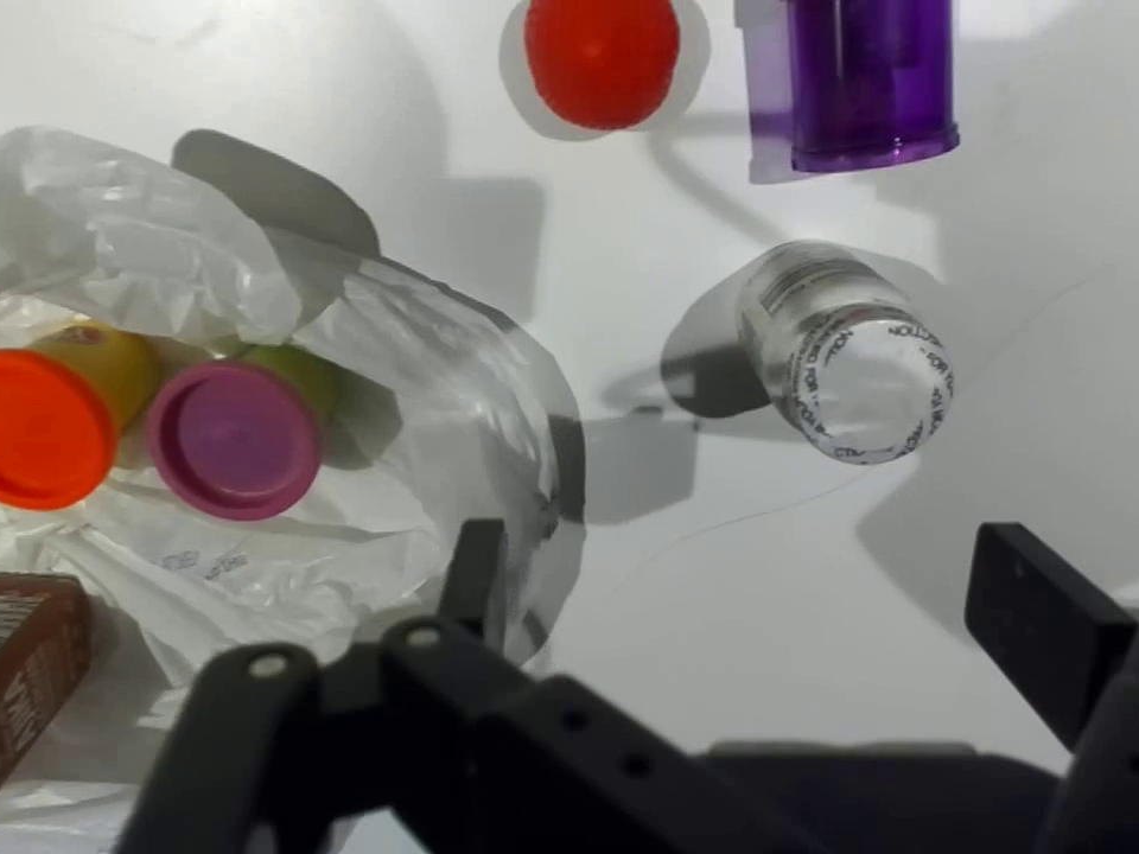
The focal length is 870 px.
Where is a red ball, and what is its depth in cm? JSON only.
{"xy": [602, 43], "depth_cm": 22.3}
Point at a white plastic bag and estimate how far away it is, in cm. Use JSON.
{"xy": [80, 229], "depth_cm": 23.8}
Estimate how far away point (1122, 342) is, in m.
0.298
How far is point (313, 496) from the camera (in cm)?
32.4
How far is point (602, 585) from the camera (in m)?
0.342
